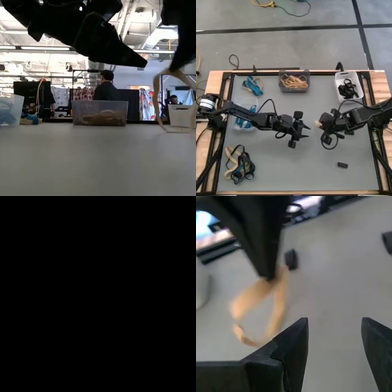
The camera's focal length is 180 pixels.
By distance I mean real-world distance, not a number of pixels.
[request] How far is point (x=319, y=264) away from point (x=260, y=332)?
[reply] About 158 mm.
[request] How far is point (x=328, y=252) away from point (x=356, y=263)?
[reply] About 65 mm.
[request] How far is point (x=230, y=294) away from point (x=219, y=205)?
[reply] About 244 mm.
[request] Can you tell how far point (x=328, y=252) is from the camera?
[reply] About 337 mm.
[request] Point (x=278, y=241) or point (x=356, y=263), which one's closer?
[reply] Point (x=278, y=241).
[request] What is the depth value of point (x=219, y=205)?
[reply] About 134 mm.
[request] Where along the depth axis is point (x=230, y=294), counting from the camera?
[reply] About 359 mm.
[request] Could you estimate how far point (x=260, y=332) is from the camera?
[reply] About 270 mm.
